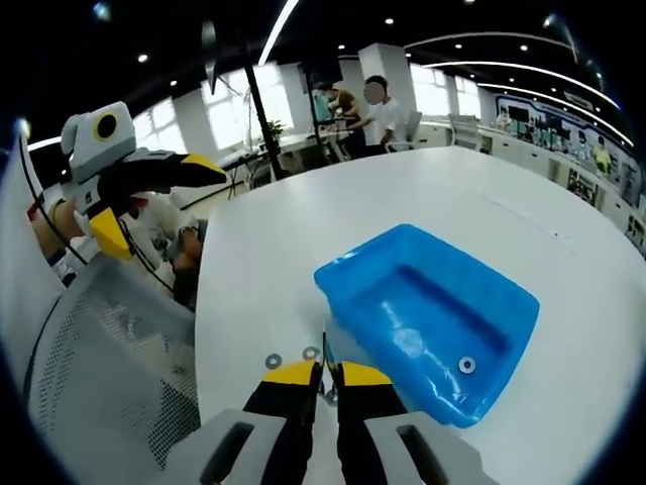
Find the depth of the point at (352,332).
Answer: 17.8 cm
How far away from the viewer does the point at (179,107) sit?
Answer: 246.6 cm
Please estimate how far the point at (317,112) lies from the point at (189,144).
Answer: 298.0 cm
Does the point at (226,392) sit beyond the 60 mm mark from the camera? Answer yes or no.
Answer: yes
